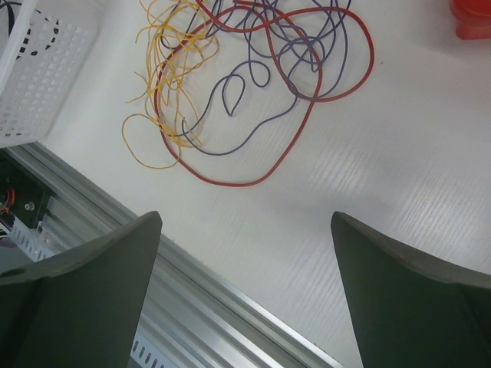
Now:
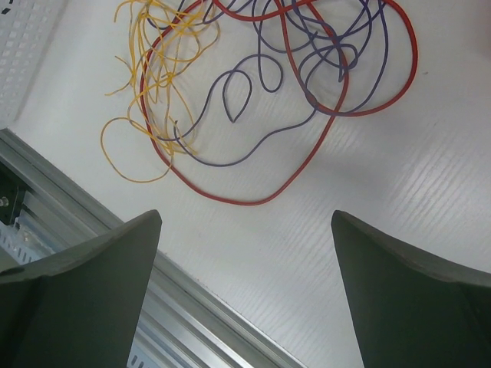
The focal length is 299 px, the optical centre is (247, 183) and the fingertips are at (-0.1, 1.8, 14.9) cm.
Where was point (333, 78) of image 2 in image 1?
[310, 73]
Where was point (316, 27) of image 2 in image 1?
[293, 36]
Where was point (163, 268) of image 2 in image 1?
[170, 258]
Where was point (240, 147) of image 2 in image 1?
[237, 137]
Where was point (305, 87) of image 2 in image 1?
[287, 80]
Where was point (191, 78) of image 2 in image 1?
[196, 84]
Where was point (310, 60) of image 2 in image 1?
[291, 60]
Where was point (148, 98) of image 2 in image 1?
[161, 102]
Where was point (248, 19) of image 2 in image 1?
[240, 31]
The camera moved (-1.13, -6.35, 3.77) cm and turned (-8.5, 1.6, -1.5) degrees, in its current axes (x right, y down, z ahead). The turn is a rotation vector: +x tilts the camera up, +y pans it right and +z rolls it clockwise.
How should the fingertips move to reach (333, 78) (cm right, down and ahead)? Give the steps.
In image 1: (310, 73)
Lens distortion: small
With the camera's turn undone = (310, 73) rotated by (8.5, -1.6, 1.5) degrees = (309, 22)
Shift in y = 22 - 78 = -56 px
Pixels from centre = 22 - 183 = -161 px
Depth = (focal length * move down - pixels from centre * move ahead) / shift = (299 * (-6.35) - (-161) * 3.77) / (-56) = (-1898.65 - (-606.97)) / (-56) = -1291.68 / (-56) = 23.1 cm
Right of the camera = (x - centre x) * depth / focal length = (333 - 247) * 23.1 / 299 = 6.6 cm
Down from the camera = (y - centre y) * depth / focal length = (78 - 183) * 23.1 / 299 = -8.1 cm
Offset = (right, down, depth) - fingertips = (6.6, -8.1, 23.1) - (-0.1, 1.8, 14.9) = (6.7, -9.9, 8.2) cm
If I closed now, would that point be between the fingertips? no
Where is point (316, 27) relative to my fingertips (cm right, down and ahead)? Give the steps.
In image 1: (293, 36)
Lens distortion: small
With the camera's turn undone = (293, 36) rotated by (8.5, -1.6, 1.5) degrees = (293, -22)
Shift in y = -22 - 27 = -49 px
Pixels from centre = -22 - 183 = -205 px
Depth = (focal length * move down - pixels from centre * move ahead) / shift = (299 * (-6.35) - (-205) * 3.77) / (-49) = (-1898.65 - (-772.85)) / (-49) = -1125.8 / (-49) = 23.0 cm
Right of the camera = (x - centre x) * depth / focal length = (316 - 247) * 23.0 / 299 = 5.3 cm
Down from the camera = (y - centre y) * depth / focal length = (27 - 183) * 23.0 / 299 = -12.0 cm
Offset = (right, down, depth) - fingertips = (5.3, -12.0, 23.0) - (-0.1, 1.8, 14.9) = (5.4, -13.8, 8.1) cm
If I closed now, would that point be between the fingertips? no
